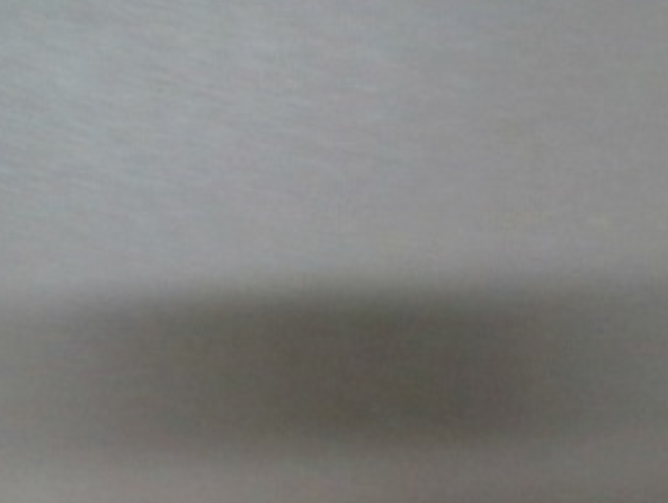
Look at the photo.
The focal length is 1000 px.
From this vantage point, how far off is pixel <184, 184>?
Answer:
around 185 mm
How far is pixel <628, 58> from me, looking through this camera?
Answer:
around 188 mm
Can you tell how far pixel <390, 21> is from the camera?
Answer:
around 185 mm
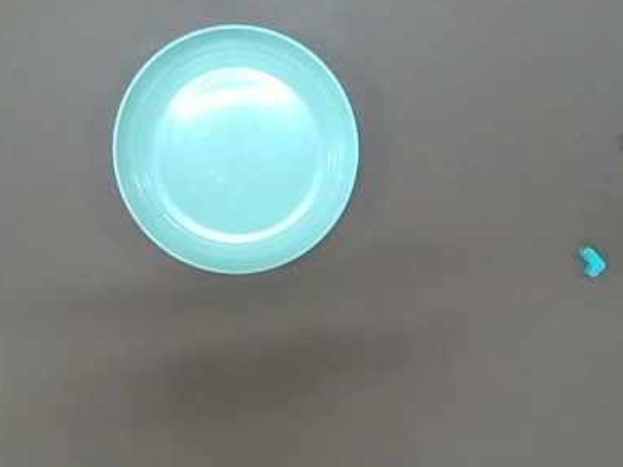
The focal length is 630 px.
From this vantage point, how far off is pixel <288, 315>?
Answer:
around 550 mm
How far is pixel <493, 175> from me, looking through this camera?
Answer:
around 549 mm
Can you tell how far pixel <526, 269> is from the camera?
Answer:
around 565 mm
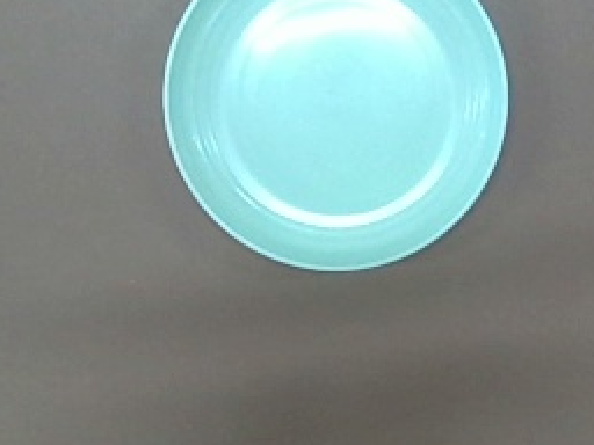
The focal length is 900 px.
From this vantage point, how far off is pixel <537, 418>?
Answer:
around 561 mm
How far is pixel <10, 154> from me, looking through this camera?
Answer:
around 555 mm
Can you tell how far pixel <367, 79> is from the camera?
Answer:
around 529 mm
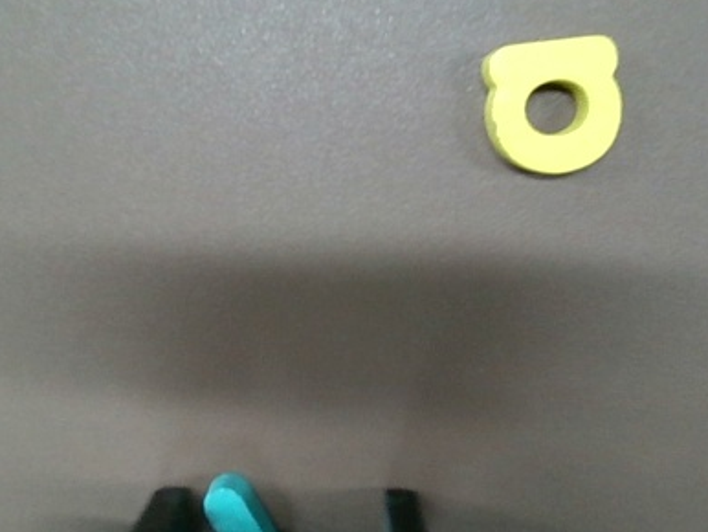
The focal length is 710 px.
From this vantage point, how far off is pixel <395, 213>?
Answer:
around 144 mm
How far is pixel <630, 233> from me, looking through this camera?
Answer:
around 145 mm
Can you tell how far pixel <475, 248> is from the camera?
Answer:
around 146 mm
